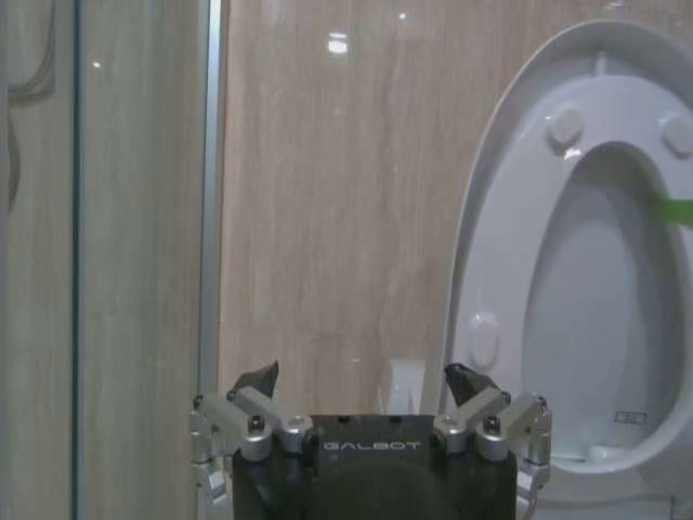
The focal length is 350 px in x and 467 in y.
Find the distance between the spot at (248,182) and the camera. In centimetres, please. 73.1 centimetres
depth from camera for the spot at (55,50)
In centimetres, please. 70.2 centimetres
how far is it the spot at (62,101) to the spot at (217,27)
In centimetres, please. 33.4 centimetres
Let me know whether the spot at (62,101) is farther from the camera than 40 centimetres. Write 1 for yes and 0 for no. 1
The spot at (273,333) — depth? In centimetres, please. 73.3 centimetres
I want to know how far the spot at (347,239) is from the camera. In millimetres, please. 743 millimetres
